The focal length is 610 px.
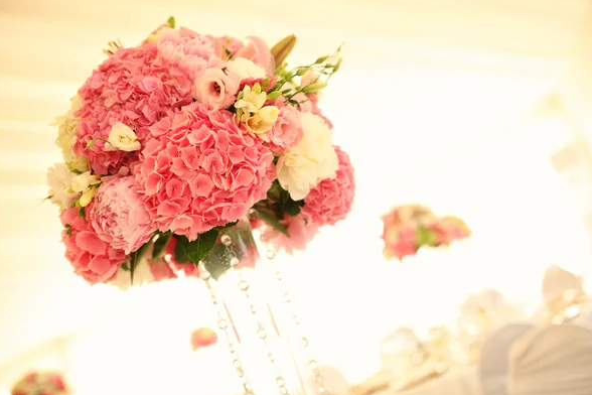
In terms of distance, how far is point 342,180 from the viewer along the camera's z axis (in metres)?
1.18

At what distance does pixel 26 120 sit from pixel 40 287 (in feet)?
10.8

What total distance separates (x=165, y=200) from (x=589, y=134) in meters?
6.45

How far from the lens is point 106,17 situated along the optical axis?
3.07 metres

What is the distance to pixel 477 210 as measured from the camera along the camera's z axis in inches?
291

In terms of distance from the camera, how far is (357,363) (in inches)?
301

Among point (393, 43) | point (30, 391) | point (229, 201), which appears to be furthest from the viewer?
point (393, 43)

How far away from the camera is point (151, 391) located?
28.9 feet

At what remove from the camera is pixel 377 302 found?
8018 mm

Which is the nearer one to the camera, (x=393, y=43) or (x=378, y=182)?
(x=393, y=43)

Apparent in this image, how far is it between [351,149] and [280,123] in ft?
18.4

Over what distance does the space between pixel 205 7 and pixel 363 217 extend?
5.48 m

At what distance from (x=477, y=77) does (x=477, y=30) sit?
843mm

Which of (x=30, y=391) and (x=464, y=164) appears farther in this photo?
(x=464, y=164)

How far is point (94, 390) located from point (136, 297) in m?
1.63

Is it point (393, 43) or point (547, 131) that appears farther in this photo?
point (547, 131)

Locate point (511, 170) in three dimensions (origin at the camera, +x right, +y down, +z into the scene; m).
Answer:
(2.56, -0.32, 7.19)

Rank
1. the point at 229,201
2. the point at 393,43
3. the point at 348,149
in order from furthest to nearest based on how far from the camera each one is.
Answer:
the point at 348,149 → the point at 393,43 → the point at 229,201

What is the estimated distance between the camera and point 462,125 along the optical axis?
6.97 metres

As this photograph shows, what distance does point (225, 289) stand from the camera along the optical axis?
106 centimetres

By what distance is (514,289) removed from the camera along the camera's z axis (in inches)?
254

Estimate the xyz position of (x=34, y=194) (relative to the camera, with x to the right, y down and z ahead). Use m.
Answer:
(-1.91, -0.02, 4.45)

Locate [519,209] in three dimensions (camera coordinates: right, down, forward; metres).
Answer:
(2.60, 0.13, 7.07)
